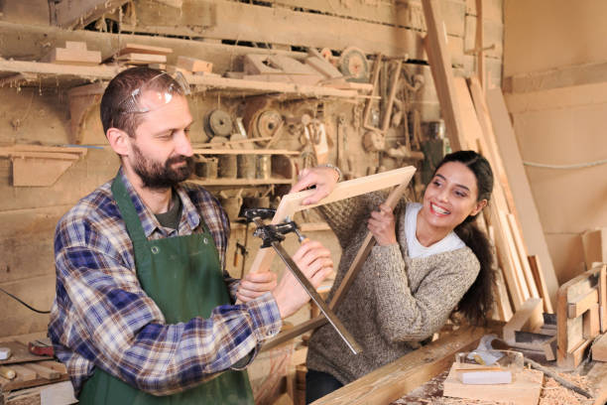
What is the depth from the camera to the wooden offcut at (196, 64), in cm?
316.4
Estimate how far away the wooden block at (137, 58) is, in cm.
285.2
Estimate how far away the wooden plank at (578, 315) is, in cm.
223.8
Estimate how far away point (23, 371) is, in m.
2.516
